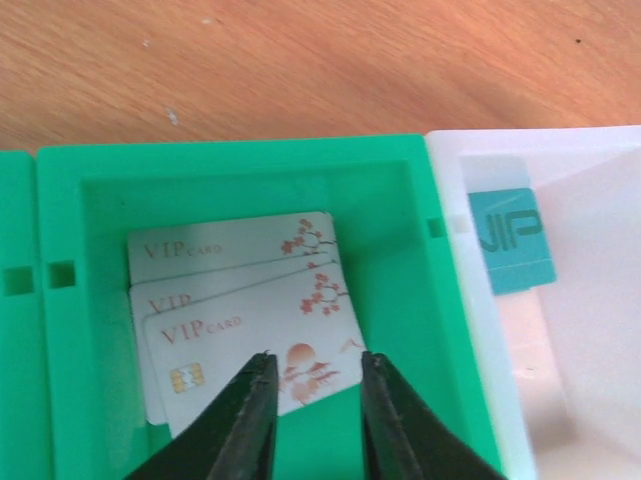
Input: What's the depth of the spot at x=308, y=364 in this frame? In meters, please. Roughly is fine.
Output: 0.17
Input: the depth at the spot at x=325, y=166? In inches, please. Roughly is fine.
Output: 5
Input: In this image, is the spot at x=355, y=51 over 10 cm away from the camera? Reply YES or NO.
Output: YES
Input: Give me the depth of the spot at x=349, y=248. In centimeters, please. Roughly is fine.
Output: 19
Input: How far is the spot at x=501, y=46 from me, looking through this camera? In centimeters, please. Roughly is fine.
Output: 27
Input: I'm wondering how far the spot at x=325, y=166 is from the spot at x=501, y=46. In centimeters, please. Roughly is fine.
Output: 22
